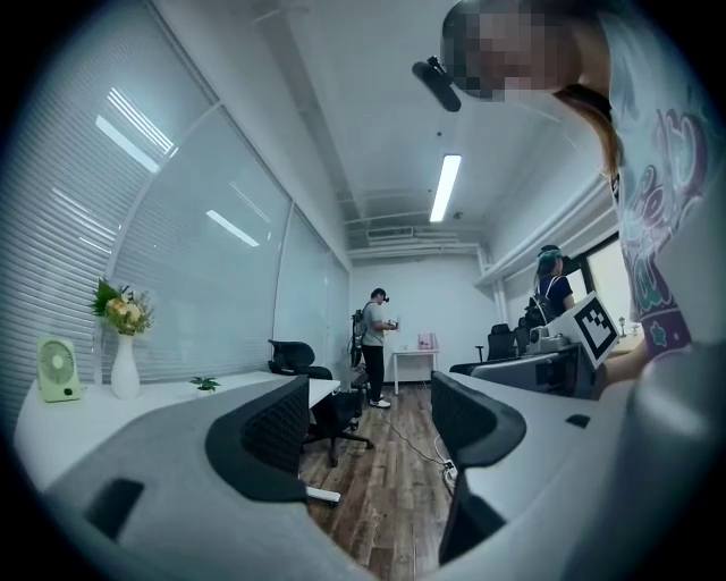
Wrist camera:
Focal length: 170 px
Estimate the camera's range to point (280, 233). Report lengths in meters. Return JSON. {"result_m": 1.42}
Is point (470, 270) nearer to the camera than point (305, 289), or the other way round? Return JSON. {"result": "point (305, 289)"}
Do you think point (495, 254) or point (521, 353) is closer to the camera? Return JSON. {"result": "point (521, 353)"}
